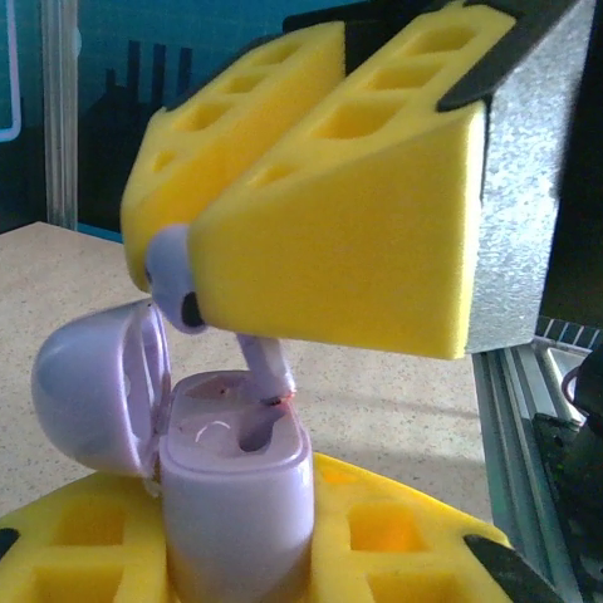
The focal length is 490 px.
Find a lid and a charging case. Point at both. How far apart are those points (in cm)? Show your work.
Lid: pixel (102, 369), depth ≈ 5.8 cm
Charging case: pixel (230, 457), depth ≈ 6.0 cm
Gap in the image plane ≈ 1.9 cm
Depth gap = 6.0 - 5.8 = 0.2 cm
Total distance = √(gap in the image plane² + depth gap²) = √(1.9² + 0.2²) = 1.9 cm
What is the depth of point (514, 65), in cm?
5.9
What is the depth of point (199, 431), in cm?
6.6
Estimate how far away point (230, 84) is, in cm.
9.4
